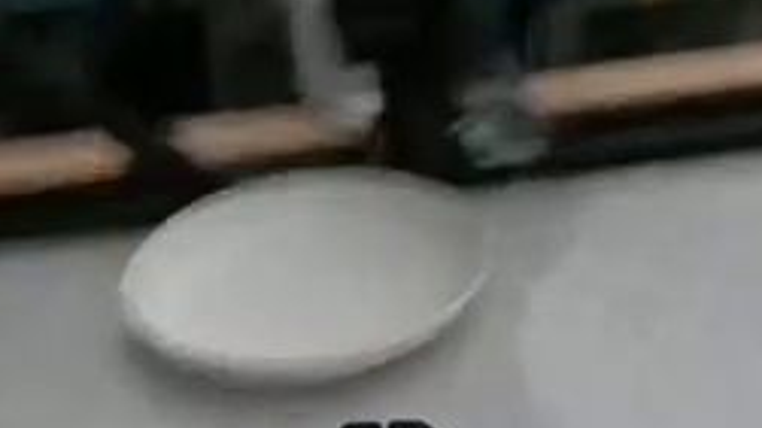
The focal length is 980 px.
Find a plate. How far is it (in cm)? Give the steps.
Position in the image: (305, 280)
Edges: (119, 297), (488, 260)
Size in pixels = √((488 - 119)² + (297 - 260)²) = 371 px
Real size ≈ 19.2 cm
Distance from the camera = focal length · real size / size in pixels = 980 · 19.2 / 371 = 50.7 cm
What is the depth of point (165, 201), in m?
0.64
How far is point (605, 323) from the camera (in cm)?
48.3
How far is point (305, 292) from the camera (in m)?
0.53
